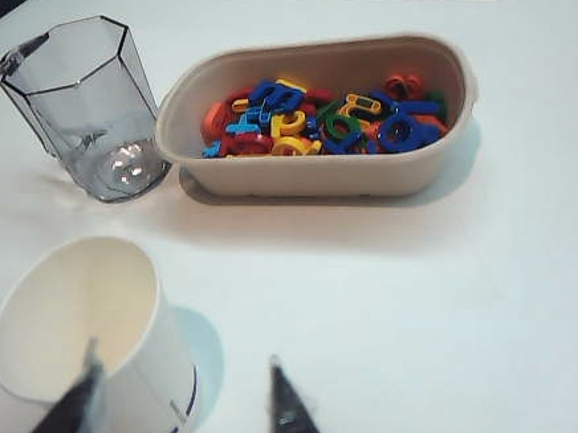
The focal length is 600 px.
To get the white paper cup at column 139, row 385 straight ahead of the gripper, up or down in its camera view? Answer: Down.
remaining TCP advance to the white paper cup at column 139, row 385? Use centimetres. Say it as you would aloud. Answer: Eight centimetres.
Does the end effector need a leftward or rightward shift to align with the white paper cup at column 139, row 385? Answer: Left.
